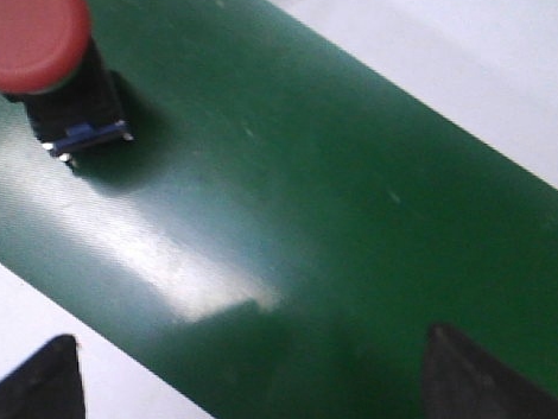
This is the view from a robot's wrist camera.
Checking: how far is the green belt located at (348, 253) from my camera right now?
228 millimeters.
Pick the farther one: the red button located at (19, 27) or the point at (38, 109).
The point at (38, 109).
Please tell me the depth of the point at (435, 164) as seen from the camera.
237 millimeters.
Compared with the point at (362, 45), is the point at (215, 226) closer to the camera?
Yes.
